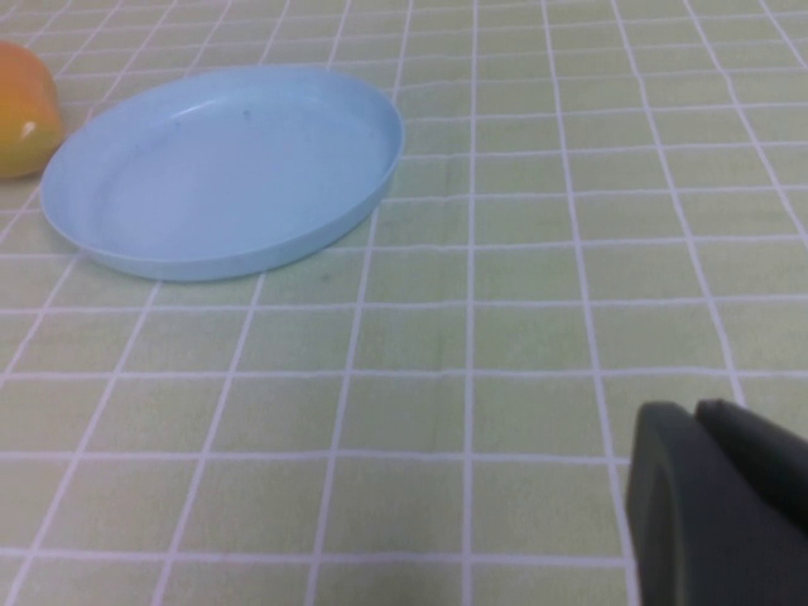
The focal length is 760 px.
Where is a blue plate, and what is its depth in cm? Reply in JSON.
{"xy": [227, 164], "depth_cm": 44.4}
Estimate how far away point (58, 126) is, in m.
0.453
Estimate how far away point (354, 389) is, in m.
0.308
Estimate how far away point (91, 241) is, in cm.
38.9
